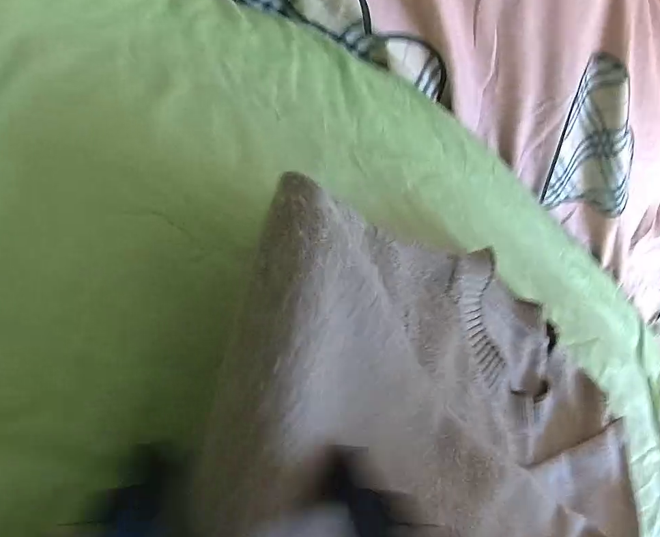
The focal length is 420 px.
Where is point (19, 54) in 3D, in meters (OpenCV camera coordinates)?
(-0.121, -0.100, 0.127)

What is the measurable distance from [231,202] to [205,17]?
14.6 centimetres

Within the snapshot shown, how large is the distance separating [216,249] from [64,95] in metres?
0.09

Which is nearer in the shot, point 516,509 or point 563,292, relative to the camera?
point 516,509

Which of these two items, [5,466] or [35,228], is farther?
[35,228]

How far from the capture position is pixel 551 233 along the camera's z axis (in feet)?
1.42

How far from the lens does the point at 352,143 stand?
0.822 feet

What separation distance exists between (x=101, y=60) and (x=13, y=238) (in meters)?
0.10

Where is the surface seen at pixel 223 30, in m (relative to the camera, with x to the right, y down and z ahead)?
(-0.056, -0.148, 0.224)

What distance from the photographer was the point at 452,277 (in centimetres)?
22.6

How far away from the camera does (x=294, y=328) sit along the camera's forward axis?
114 mm

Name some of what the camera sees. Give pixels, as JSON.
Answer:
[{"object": "sweater", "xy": [361, 332]}]

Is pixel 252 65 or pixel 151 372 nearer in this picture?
pixel 151 372

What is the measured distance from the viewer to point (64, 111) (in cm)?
13.0

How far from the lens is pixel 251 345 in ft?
0.36

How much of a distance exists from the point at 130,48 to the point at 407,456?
222mm

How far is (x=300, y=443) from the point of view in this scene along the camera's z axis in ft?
0.34

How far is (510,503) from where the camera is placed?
19.3 cm
